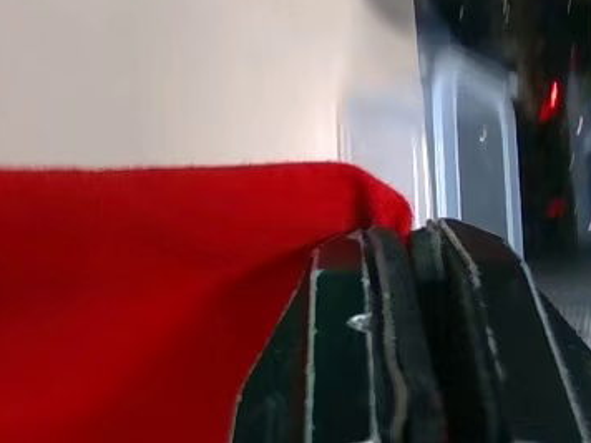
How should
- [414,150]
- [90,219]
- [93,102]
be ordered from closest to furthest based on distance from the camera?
1. [90,219]
2. [93,102]
3. [414,150]

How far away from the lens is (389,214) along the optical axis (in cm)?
10.0

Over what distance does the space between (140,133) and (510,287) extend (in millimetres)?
153

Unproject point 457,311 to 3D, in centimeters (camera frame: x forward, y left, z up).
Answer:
(7.1, -1.8, -1.0)

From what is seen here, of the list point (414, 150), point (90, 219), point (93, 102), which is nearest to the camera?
point (90, 219)

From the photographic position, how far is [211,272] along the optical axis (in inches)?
3.86

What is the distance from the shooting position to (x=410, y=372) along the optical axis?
6.3cm

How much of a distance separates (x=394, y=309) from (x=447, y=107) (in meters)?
0.293

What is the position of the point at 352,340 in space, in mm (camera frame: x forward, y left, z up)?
(66, -6, -12)

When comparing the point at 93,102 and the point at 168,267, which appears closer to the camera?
the point at 168,267

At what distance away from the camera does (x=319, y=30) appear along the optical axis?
12.04 inches

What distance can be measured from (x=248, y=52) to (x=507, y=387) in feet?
0.701

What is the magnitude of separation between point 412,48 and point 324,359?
0.377 metres

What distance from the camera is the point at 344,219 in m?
0.098

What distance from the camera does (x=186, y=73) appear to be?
0.728 ft

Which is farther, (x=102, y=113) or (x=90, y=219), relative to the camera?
(x=102, y=113)

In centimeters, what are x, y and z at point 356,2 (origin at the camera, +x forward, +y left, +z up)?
(34.2, -3.3, 11.8)

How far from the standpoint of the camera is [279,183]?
0.331ft

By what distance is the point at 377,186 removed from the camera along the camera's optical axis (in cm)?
10.1

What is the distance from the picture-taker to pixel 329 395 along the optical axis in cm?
6.2
